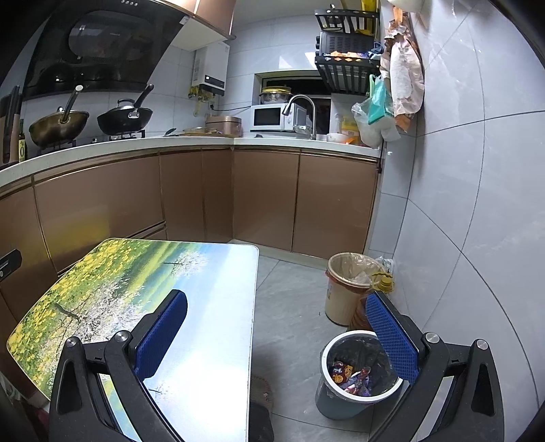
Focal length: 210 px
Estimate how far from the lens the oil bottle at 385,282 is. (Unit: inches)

About 25.9 inches

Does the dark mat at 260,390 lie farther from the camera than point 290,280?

No

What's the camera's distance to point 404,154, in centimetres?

About 78.4 centimetres

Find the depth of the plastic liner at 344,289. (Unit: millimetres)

About 810 millimetres

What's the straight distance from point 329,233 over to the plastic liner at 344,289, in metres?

About 0.488 metres

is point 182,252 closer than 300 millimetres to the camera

No

